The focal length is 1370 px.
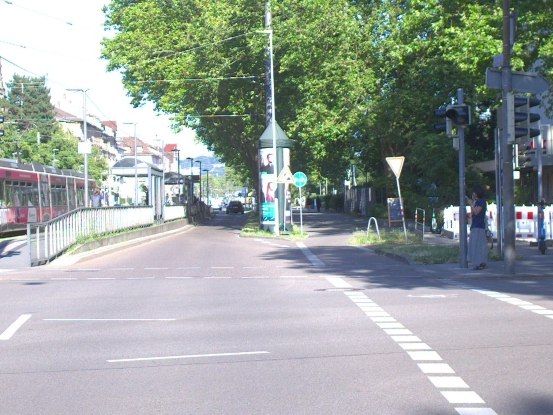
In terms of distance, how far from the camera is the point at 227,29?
7160 centimetres

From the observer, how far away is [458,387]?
401 inches

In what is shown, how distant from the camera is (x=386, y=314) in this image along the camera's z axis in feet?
51.9

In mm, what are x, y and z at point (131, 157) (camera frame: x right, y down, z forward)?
(-6736, -2307, 63383)

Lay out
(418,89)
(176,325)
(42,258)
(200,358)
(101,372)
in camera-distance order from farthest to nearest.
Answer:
(418,89)
(42,258)
(176,325)
(200,358)
(101,372)

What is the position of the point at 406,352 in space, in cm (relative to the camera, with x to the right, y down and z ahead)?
(113, 126, 1199)

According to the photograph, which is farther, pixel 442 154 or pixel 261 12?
pixel 261 12

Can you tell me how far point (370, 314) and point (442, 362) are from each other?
4.40m

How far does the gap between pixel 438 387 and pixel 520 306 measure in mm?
6750

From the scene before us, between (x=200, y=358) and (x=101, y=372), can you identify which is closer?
(x=101, y=372)

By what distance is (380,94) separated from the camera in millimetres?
65860

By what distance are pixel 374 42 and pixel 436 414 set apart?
57148 mm

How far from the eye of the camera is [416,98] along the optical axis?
2566 inches

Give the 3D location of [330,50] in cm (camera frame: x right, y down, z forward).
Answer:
(248, -723, 6368)

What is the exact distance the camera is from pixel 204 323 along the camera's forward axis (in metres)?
14.8

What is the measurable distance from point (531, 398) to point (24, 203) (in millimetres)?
50412

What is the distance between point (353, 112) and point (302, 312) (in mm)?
52418

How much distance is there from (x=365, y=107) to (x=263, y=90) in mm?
10498

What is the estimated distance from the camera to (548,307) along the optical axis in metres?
16.7

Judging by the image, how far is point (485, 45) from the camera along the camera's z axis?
140 ft

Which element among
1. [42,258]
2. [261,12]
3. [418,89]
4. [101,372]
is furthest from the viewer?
[261,12]

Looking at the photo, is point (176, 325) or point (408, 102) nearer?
point (176, 325)

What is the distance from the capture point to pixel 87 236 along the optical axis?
36.0m
